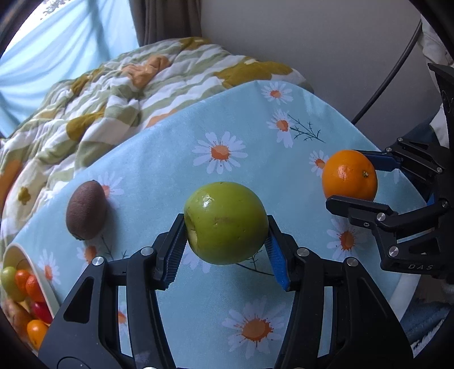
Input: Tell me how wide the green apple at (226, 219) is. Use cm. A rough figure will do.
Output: about 5cm
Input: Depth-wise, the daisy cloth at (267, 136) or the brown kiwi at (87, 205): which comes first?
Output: the brown kiwi
